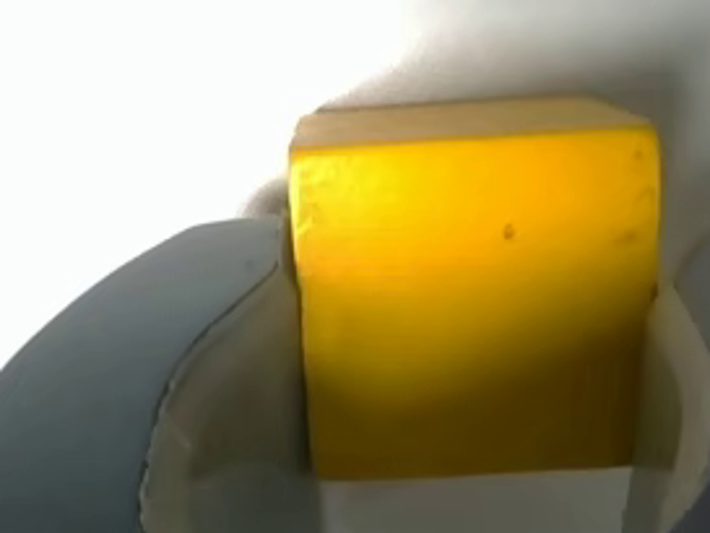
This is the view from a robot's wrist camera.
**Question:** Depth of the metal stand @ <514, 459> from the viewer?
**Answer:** I can't answer that: there isn't a metal stand in the photo.

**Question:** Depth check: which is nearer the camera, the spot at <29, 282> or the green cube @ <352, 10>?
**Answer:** I can't find the green cube in this picture.

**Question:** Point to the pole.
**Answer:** I'd need a view that shows the pole, and this one doesn't.

**Question:** Give a pixel on the small solid yellow cube, and its distance along the optical axis in centimetres.
**Answer:** <474, 284>, 11.1 cm

